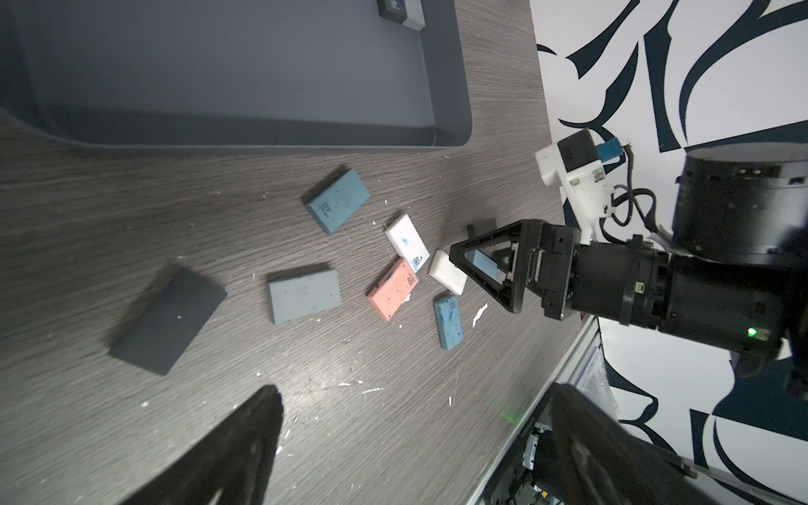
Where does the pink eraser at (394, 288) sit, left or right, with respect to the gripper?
left
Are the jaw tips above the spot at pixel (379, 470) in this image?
yep
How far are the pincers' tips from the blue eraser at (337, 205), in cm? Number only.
14.4
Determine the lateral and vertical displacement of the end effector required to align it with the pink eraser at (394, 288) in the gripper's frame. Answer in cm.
left 1.4, then down 5.1
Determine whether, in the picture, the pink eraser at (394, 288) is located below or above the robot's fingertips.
above
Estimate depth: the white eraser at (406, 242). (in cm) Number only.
25.0
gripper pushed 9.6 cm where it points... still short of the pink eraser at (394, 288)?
yep
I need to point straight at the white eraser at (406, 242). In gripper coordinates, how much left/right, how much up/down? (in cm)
left 0.4, then down 2.4
